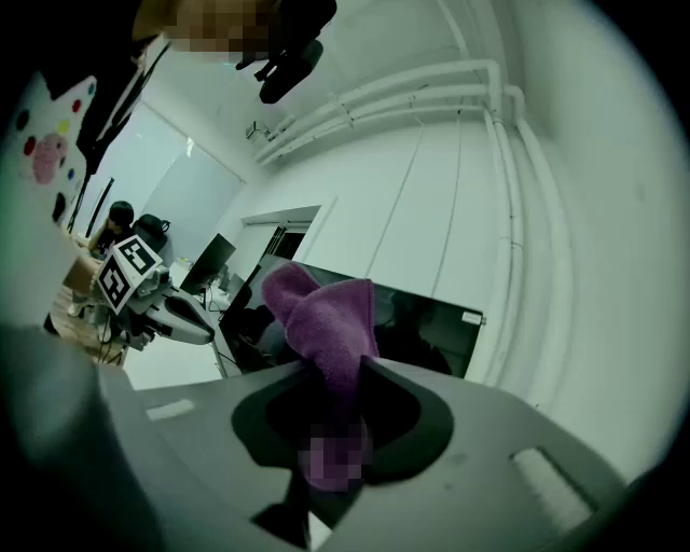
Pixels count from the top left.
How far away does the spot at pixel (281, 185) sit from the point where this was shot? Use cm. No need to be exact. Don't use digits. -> Two hundred two centimetres
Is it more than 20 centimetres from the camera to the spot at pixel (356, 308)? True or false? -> False
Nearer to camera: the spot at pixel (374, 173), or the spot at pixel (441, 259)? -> The spot at pixel (441, 259)
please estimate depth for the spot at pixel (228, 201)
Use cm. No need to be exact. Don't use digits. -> Two hundred thirty-two centimetres
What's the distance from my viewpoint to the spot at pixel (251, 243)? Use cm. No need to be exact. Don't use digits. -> Two hundred twelve centimetres
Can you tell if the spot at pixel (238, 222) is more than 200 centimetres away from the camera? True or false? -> True
